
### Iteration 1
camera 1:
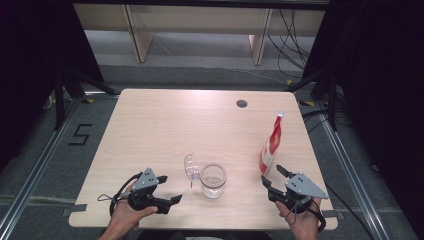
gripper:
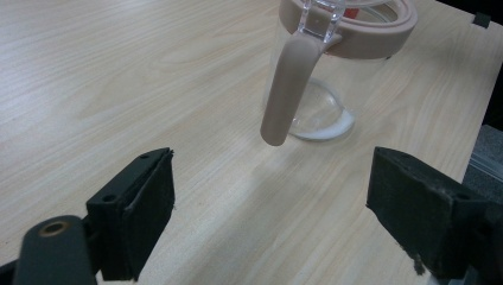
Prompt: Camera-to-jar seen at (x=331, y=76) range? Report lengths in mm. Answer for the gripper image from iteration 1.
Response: 157


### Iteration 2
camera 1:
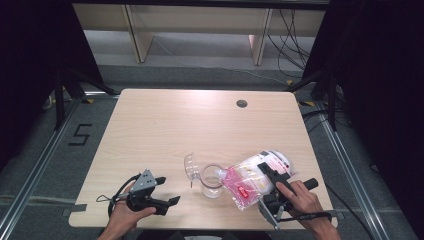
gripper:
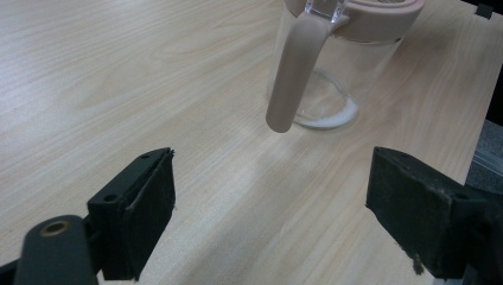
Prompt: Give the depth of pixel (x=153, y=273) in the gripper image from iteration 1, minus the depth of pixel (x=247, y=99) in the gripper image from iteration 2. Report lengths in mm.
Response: -78

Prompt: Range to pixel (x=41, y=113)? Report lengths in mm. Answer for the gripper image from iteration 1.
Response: 186

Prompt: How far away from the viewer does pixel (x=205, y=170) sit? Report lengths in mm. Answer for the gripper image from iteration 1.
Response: 174

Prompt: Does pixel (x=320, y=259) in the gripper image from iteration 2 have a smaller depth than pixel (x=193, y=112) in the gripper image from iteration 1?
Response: yes

